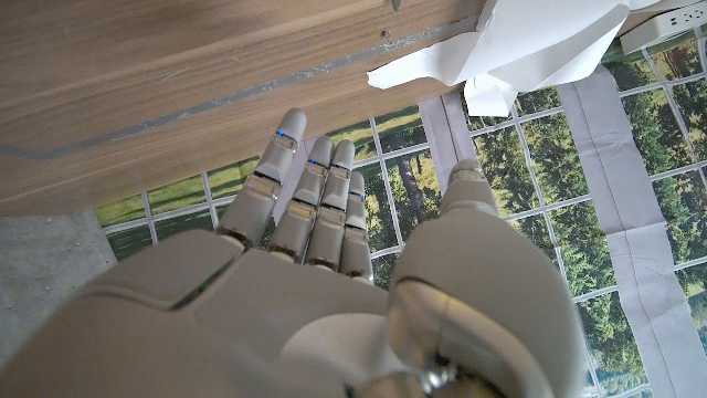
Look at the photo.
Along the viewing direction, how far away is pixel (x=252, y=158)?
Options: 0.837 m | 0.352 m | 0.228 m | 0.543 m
0.543 m
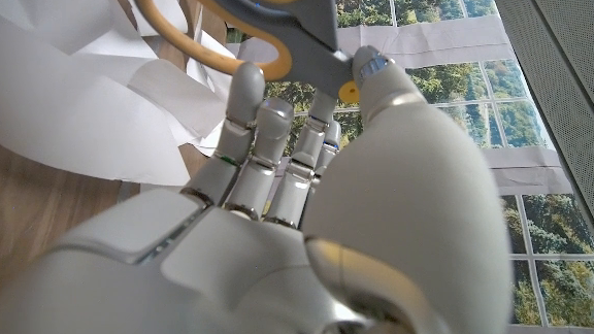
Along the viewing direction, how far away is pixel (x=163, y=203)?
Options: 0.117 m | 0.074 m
0.074 m
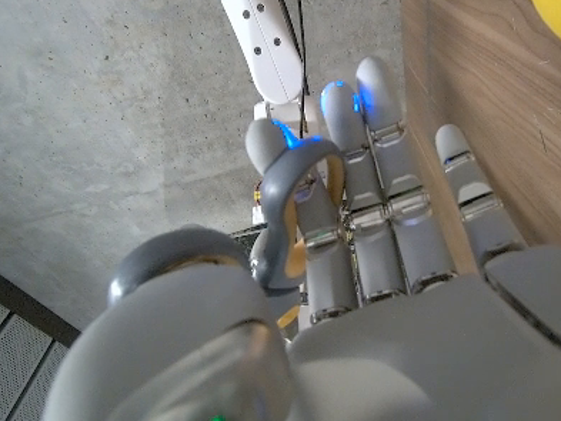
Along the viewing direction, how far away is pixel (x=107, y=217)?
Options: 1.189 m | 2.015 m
1.189 m
